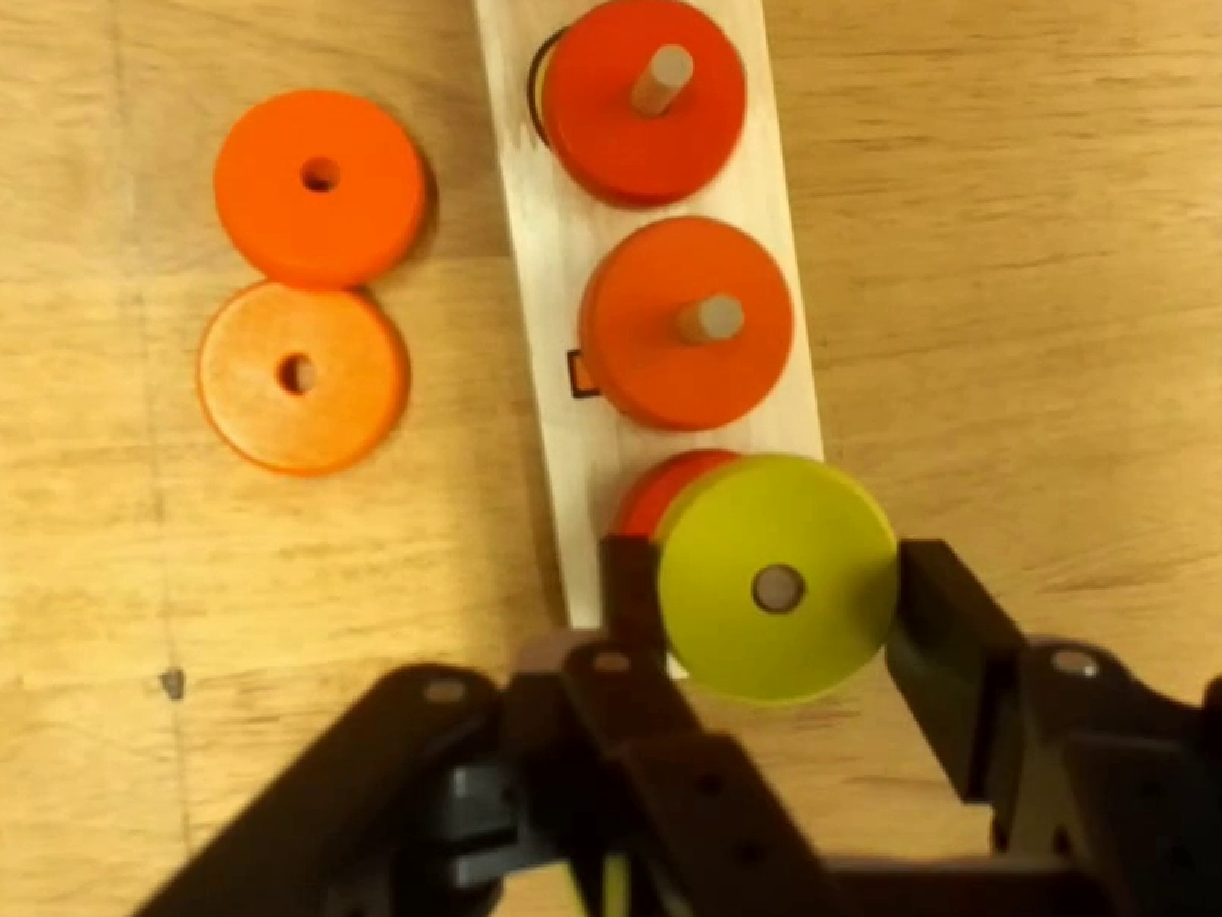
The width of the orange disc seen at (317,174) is 37 millimeters.
